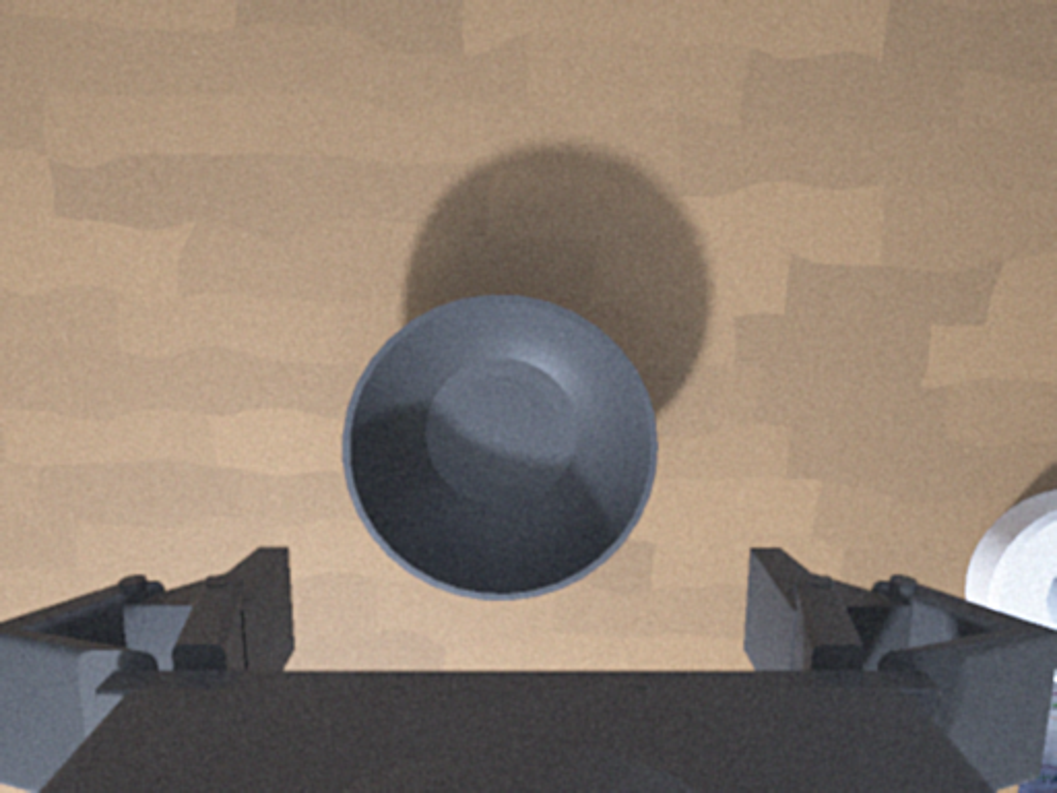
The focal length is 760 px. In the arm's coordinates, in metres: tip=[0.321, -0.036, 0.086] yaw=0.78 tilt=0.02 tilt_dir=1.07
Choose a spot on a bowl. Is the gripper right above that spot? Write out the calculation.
Bowl: pixel (500, 447)
Spot straight below the gripper: (513, 412)
Error right in the image: about -0.006 m
Error up in the image: about -0.016 m
Image right, in the arm's axes = (cos(yaw), sin(yaw)) = (cos(0.78), sin(0.78)) = (0.711, 0.703)
Image up, in the arm's axes = (-sin(yaw), cos(yaw)) = (-0.703, 0.711)
Move = error right * image right + error up * image up = -0.006 * (0.711, 0.703) + (-0.016) * (-0.703, 0.711) = (0.007, -0.016) m
Target = tip + move = (0.321, -0.036) + (0.007, -0.016) = (0.328, -0.052) m
Length of the move = sqrt(0.007^2 + (-0.016)^2) = 0.017 m
Lined up (within 0.02 m)? 0.017 < 0.02, so yes
